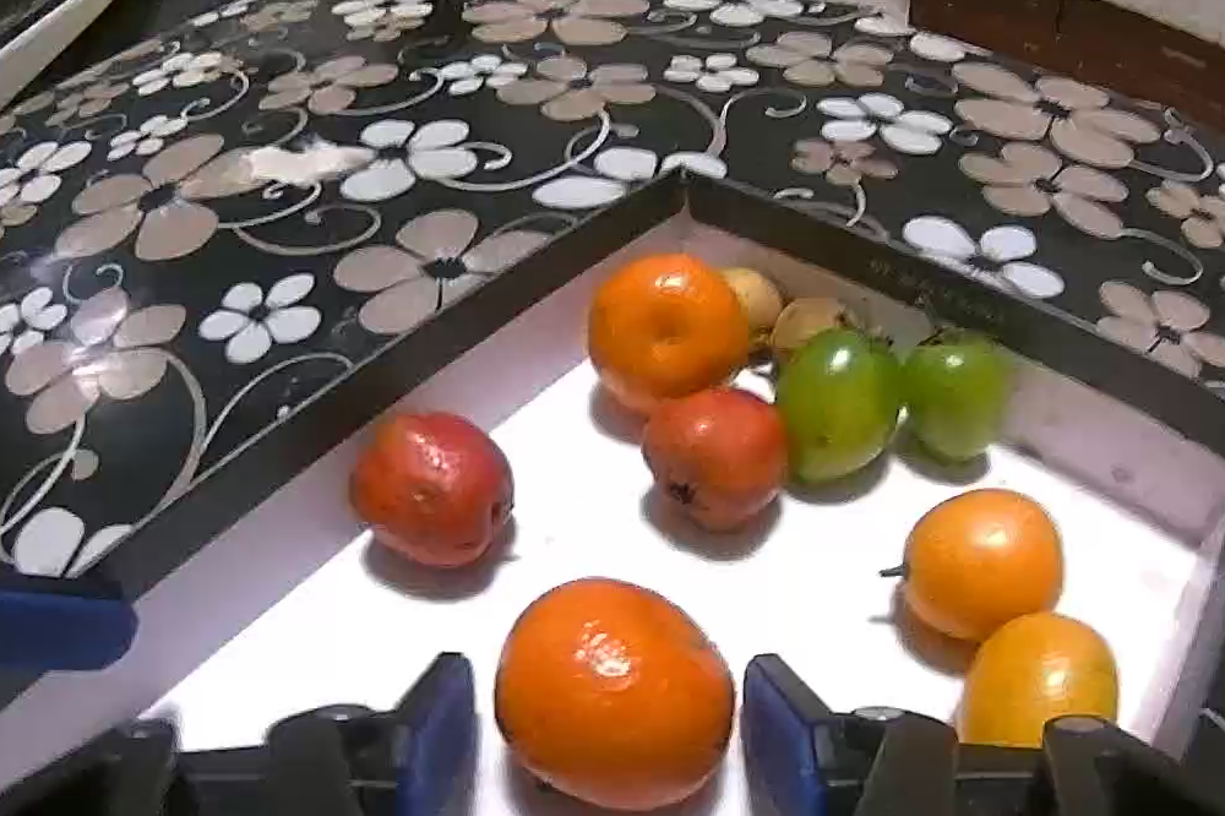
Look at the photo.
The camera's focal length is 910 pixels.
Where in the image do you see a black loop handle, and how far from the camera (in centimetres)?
No black loop handle visible
Give a pixel on the shallow black-walled tray, and its distance along the optical axis in centimetres.
(286, 642), 18.9 cm
Does the large orange at (615, 694) have a width larger than 8 cm? (yes/no)
No
